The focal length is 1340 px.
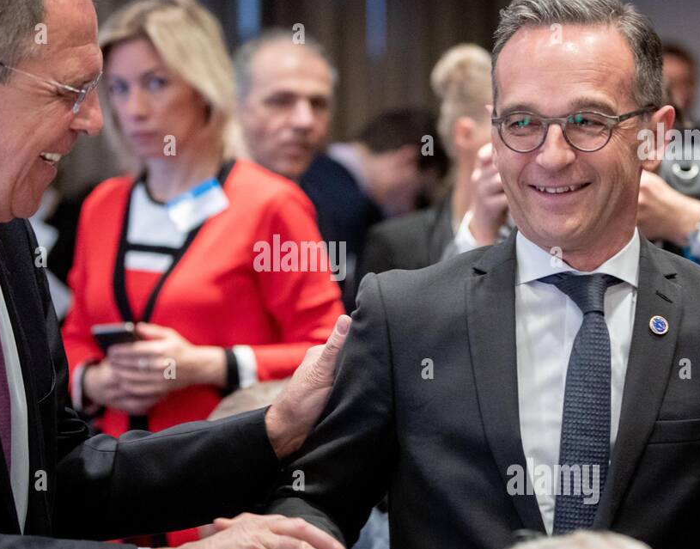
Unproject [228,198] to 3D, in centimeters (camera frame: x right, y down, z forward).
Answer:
(-26, -16, 281)

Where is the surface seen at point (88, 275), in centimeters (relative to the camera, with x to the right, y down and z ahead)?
(-56, 0, 285)

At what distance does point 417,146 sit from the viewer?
4473 mm

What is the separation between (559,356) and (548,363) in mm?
18

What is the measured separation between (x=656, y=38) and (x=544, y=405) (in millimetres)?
505

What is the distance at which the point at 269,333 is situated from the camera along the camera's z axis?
2.75 metres

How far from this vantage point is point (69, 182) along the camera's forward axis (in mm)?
6792

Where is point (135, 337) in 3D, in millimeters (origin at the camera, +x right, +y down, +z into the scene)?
(-418, 122, 2588)

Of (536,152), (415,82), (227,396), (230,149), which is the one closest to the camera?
(536,152)

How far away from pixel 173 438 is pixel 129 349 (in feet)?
1.80

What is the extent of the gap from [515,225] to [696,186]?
27.4 inches

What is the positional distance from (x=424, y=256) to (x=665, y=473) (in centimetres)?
64

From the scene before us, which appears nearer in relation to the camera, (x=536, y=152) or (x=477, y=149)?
(x=536, y=152)

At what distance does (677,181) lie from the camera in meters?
2.38

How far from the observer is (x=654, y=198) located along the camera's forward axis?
2.12 m

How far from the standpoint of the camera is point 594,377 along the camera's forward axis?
67.4 inches

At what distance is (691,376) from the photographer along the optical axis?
1706 mm

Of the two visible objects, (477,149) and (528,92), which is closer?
(528,92)

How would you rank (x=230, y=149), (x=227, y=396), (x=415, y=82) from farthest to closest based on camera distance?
(x=415, y=82)
(x=230, y=149)
(x=227, y=396)

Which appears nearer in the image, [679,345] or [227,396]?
[679,345]

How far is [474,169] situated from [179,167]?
80 centimetres

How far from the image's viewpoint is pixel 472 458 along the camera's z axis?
1717 millimetres

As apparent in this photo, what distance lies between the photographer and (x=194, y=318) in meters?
2.69
